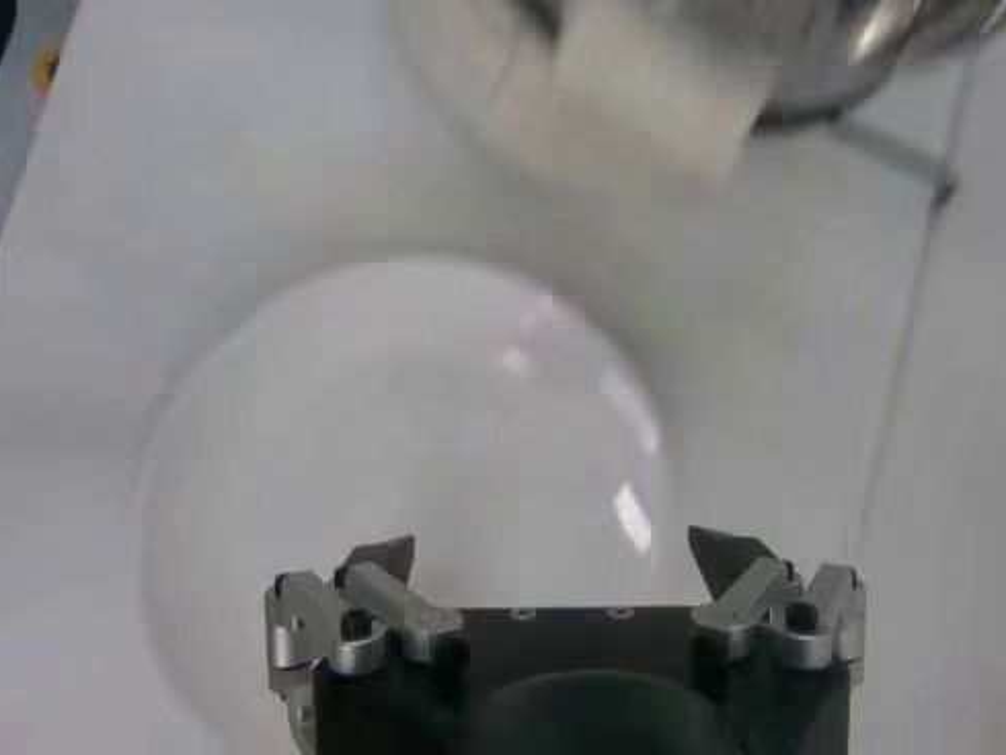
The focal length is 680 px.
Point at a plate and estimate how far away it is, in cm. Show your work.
Location: (417, 405)
Edge pixels: (144, 583), (631, 371)
Apparent size = √((631 - 144)² + (583 - 371)²) = 531 px
Actual size ≈ 29.8 cm
Depth = focal length × actual size / apparent size = 680 × 29.8 / 531 = 38.2 cm
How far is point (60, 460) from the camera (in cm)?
35.1
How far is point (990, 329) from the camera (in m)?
0.533
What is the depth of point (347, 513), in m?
0.394
